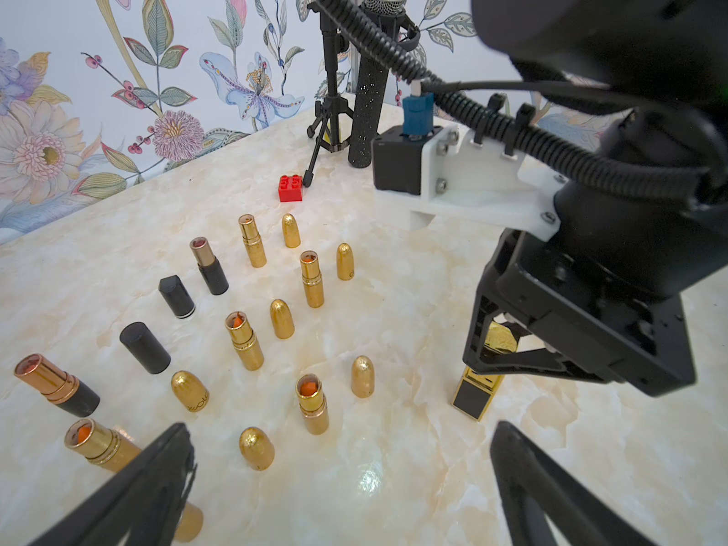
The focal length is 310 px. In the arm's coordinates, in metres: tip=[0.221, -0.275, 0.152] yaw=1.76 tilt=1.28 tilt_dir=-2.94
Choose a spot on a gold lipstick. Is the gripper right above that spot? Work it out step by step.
Gold lipstick: at (244, 341)
Where the gripper would land: (352, 528)
Error right in the picture ≈ -0.084 m
Error up in the picture ≈ 0.106 m
Picture right, in the arm's axes = (cos(yaw), sin(yaw)) = (cos(1.76), sin(1.76)) = (-0.188, 0.982)
Picture up, in the arm's axes = (-sin(yaw), cos(yaw)) = (-0.982, -0.188)
Move = error right · picture right + error up · picture up = -0.084 · (-0.188, 0.982) + 0.106 · (-0.982, -0.188) = (-0.088, -0.102) m
New position = tip + move = (0.221, -0.275) + (-0.088, -0.102) = (0.133, -0.377) m
Distance to move = √((-0.088)² + (-0.102)²) = 0.135 m
Lined up (within 0.02 m)? 0.135 ≥ 0.02, so no
